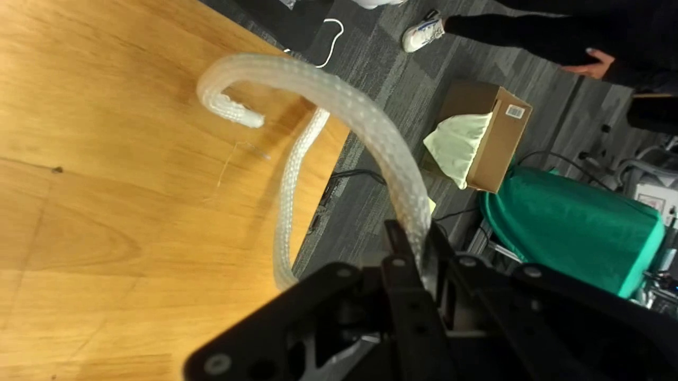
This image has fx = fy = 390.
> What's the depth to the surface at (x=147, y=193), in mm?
303
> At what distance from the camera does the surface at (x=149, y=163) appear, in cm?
29.6
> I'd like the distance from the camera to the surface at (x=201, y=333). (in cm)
38.2
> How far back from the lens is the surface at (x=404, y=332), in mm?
88
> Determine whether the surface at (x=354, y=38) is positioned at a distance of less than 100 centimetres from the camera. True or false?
False.
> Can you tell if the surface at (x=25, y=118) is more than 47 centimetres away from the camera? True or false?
False.
